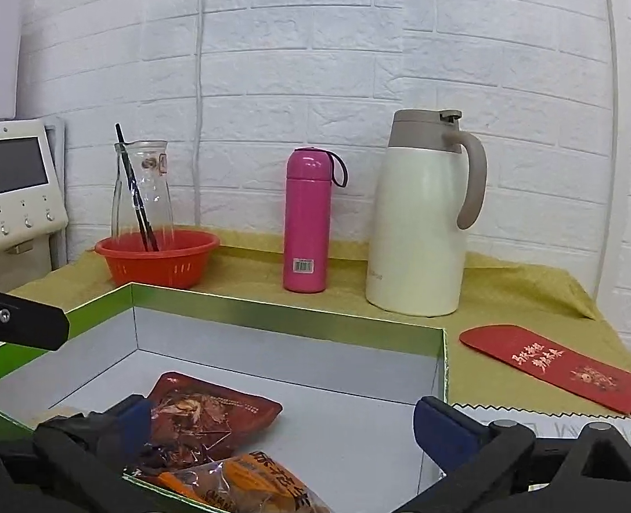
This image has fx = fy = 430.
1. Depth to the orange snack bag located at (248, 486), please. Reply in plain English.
The range from the camera to the orange snack bag located at (248, 486) is 17.4 cm.
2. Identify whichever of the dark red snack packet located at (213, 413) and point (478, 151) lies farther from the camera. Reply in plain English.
From the camera's viewpoint, the farther of the dark red snack packet located at (213, 413) and point (478, 151) is point (478, 151).
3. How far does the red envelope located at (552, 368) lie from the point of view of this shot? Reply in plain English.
The red envelope located at (552, 368) sits 38.9 cm from the camera.
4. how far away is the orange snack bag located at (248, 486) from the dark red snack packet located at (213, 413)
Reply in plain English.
Taking depth into account, the dark red snack packet located at (213, 413) and the orange snack bag located at (248, 486) are 10.7 cm apart.
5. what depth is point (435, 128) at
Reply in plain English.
In camera coordinates, point (435, 128) has a depth of 50.3 cm.
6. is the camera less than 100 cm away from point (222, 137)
yep
